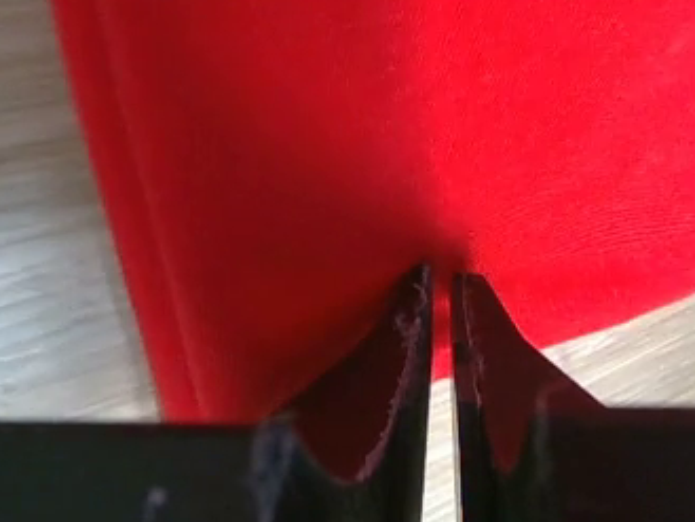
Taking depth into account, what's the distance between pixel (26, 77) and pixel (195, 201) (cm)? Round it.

Roughly 3 cm

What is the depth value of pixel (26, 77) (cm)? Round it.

Roughly 9 cm

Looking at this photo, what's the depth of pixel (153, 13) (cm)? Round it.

Roughly 9 cm

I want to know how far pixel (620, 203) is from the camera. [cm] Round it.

Roughly 16 cm

